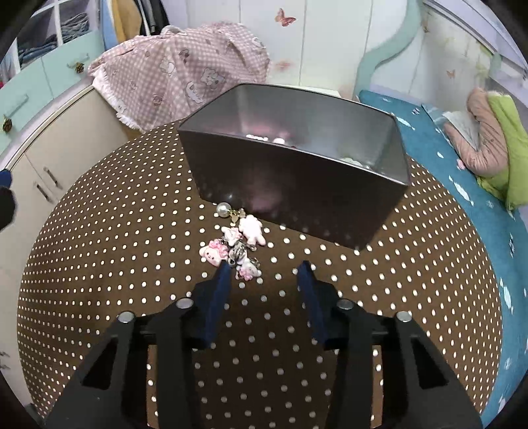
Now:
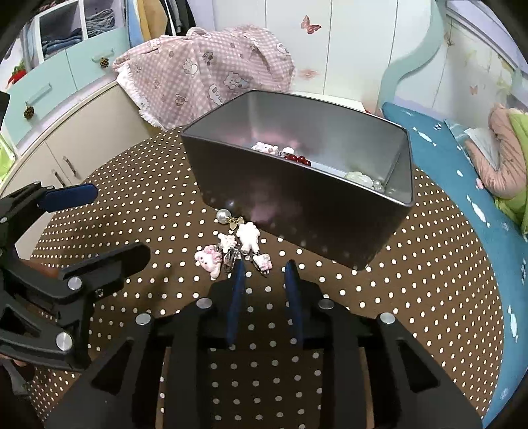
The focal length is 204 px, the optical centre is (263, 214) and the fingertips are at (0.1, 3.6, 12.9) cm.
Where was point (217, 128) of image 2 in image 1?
[209, 122]
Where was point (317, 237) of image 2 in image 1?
[318, 222]
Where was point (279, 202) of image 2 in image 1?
[278, 191]
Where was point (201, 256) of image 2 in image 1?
[207, 251]
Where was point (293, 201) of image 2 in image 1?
[292, 188]
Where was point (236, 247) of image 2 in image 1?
[241, 240]
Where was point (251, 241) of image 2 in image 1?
[255, 232]
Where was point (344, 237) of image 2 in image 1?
[345, 219]
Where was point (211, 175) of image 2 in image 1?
[209, 168]
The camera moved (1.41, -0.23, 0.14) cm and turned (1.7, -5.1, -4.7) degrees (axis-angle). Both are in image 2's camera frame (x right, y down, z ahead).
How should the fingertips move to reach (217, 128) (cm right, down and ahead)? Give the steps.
Match in image 1: (209, 122)
Lens distortion: large, but it has little effect on this depth
With the camera's turn undone = (209, 122) rotated by (-1.7, 5.1, 4.7) degrees = (236, 127)
Parallax in x = 236 − 217 = 19 px
Pixels from centre = 236 − 263 = -27 px
Depth = (focal length × move right − pixels from centre × move ahead) ÷ parallax = (204 × 1.41 − (-27) × 0.14) ÷ 19 = (287.64 − (-3.78)) ÷ 19 = 291.42 ÷ 19 = 15.3 cm
Right of the camera ≈ -3.8 cm
Down from the camera ≈ -7.1 cm
From the fingertips = (right, down, depth) − fingertips = (-3.8, -7.1, 15.3) − (0.1, 3.6, 12.9) = (-3.9, -10.7, 2.4) cm
Would the fingertips close on that exact spot? no
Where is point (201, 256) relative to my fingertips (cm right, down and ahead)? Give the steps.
Match in image 1: (207, 251)
Lens distortion: small
With the camera's turn undone = (207, 251) rotated by (-1.7, 5.1, 4.7) degrees = (223, 253)
Parallax in x = 223 − 201 = 22 px
Pixels from centre = 223 − 263 = -40 px
Depth = (focal length × move right − pixels from centre × move ahead) ÷ parallax = (204 × 1.41 − (-40) × 0.14) ÷ 22 = (287.64 − (-5.6)) ÷ 22 = 293.24 ÷ 22 = 13.3 cm
Right of the camera ≈ -4.3 cm
Down from the camera ≈ 2.9 cm
From the fingertips = (right, down, depth) − fingertips = (-4.3, 2.9, 13.3) − (0.1, 3.6, 12.9) = (-4.4, -0.7, 0.4) cm
Would the fingertips close on that exact spot? maybe
